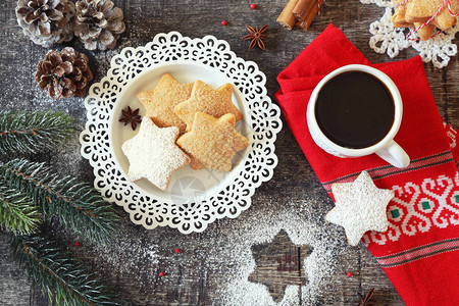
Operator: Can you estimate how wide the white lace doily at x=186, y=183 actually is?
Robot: 0.21 m, roughly.
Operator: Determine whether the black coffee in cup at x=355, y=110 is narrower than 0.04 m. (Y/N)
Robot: N
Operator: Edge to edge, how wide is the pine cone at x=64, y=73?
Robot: Around 0.06 m, I'd say.
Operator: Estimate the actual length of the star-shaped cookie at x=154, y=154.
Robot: Around 0.08 m long.
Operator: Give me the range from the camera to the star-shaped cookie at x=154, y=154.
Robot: The star-shaped cookie at x=154, y=154 sits about 0.66 m away.
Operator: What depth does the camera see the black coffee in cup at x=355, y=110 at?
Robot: 0.62 m.
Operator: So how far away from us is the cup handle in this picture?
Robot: Close to 0.62 m.
